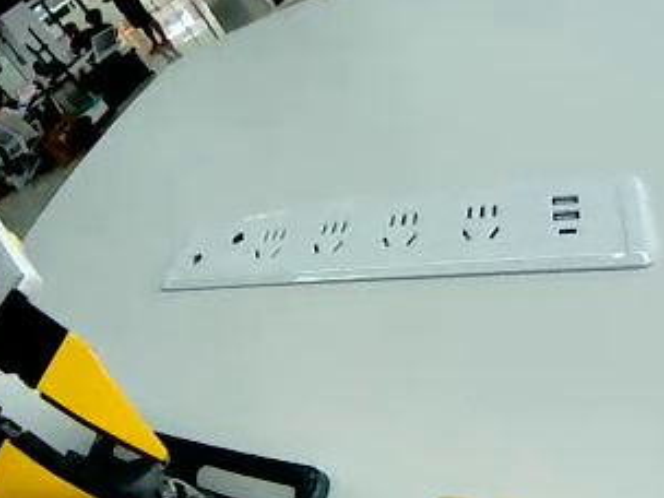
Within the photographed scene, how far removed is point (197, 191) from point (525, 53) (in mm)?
290

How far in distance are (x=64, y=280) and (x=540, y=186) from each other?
42.4 centimetres

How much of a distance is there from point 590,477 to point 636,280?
0.08 metres

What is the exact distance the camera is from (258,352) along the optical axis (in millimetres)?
224

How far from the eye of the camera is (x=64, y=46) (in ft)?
13.40

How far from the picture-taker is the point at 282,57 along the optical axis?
0.54m

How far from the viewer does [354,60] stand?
42.8cm

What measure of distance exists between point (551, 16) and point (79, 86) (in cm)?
467.5

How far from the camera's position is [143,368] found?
0.26 metres

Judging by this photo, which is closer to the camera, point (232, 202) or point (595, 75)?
point (595, 75)

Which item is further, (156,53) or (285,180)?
(156,53)

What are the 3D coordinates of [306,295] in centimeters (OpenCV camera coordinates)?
(-1.3, 2.4, 23.8)

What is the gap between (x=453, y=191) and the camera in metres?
0.24

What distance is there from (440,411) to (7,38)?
5752mm

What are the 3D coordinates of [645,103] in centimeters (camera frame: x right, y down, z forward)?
(18.7, -9.0, 21.9)

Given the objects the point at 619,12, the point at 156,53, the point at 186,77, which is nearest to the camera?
the point at 619,12

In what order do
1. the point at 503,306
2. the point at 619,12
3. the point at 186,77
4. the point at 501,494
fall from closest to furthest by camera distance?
the point at 501,494 < the point at 503,306 < the point at 619,12 < the point at 186,77

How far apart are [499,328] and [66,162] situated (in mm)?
4416

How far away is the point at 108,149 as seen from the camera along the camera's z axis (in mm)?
664

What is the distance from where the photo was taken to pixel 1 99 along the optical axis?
404.0 cm

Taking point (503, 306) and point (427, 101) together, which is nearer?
point (503, 306)

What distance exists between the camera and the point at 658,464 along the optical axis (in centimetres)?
11.1

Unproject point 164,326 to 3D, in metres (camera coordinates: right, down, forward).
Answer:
(-0.105, 0.048, 0.275)
